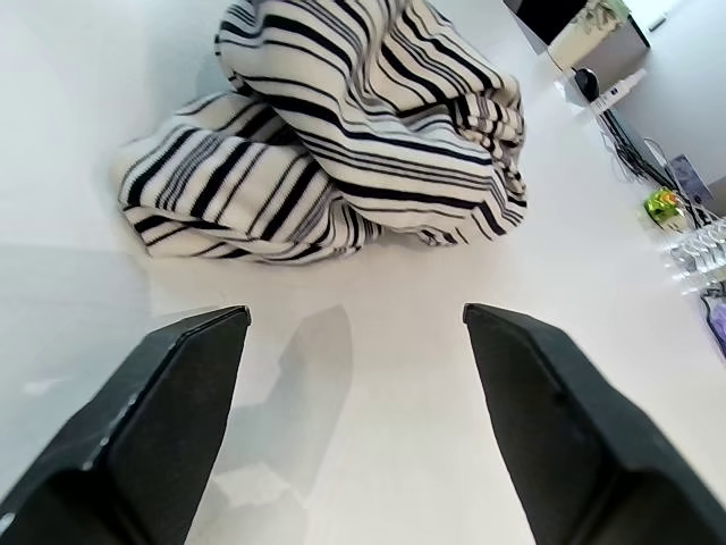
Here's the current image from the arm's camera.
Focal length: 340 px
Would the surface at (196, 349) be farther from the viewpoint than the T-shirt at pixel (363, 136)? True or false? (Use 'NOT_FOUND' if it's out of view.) False.
